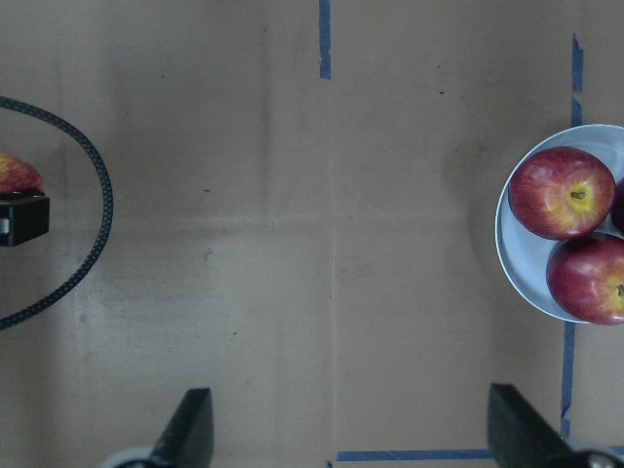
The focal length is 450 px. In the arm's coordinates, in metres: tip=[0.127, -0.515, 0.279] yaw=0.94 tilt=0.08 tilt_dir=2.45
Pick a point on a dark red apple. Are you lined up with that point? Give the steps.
Dark red apple: at (562, 189)
Where the gripper would land: (327, 287)
Gap right in the picture ≈ 0.187 m
Gap up in the picture ≈ 0.085 m
Picture right, in the arm's axes = (cos(yaw), sin(yaw)) = (cos(0.94), sin(0.94)) = (0.590, 0.808)
Picture up, in the arm's axes = (-sin(yaw), cos(yaw)) = (-0.808, 0.590)
Move = gap right × picture right + gap up × picture up = 0.187 × (0.590, 0.808) + 0.085 × (-0.808, 0.590) = (0.042, 0.201) m
New position = tip + move = (0.127, -0.515) + (0.042, 0.201) = (0.169, -0.314) m
Distance to move = √(0.042² + 0.201²) = 0.205 m
Lined up (within 0.02 m)? 0.205 ≥ 0.02, so no
